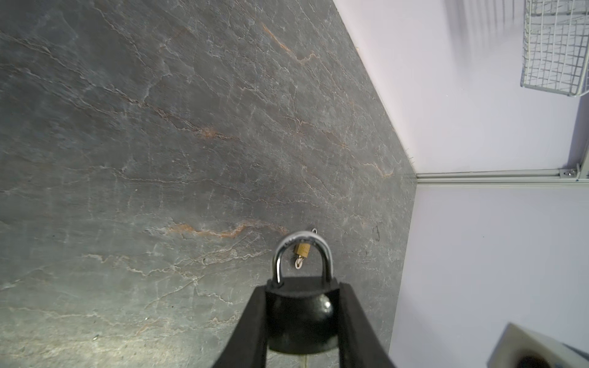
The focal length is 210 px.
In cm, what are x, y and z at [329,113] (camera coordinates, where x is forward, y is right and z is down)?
(39.3, 5.9, -12.1)

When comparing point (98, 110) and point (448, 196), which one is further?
point (448, 196)

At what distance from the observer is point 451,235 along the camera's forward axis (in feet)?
2.175

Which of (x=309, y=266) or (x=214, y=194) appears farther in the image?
(x=309, y=266)

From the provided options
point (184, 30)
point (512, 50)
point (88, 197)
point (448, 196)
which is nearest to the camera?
point (88, 197)

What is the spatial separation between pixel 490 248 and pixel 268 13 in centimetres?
78.4

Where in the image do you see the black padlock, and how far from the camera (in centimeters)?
(299, 315), 7.9 centimeters

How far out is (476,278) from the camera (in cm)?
58.3

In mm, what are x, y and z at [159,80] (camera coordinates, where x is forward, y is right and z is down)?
(201, -135, -92)

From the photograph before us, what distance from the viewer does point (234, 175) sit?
0.255m

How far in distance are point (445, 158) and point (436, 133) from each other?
125 mm

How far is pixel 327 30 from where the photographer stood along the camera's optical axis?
1.278 feet

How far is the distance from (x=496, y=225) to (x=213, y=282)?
30.94 inches

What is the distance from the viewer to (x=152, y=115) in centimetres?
19.7

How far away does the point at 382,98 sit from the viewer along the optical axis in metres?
0.562

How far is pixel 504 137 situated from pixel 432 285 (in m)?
0.438

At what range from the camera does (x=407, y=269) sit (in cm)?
67.7

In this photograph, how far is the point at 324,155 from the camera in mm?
380
